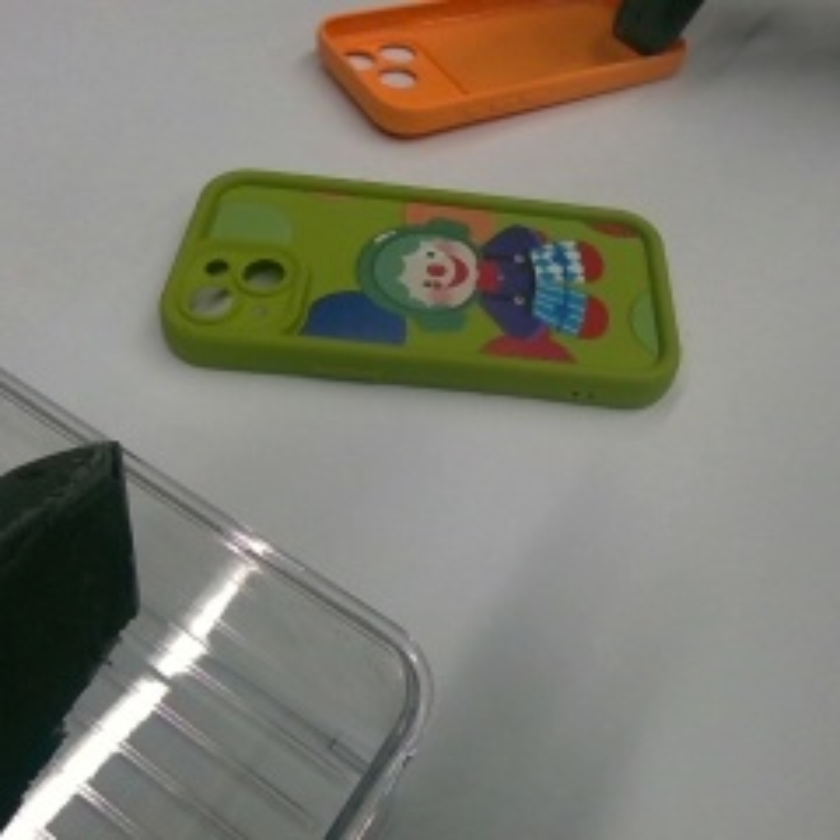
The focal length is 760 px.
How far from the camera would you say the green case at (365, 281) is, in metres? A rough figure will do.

About 0.23 m.

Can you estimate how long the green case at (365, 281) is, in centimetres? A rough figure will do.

Looks like 15 cm.

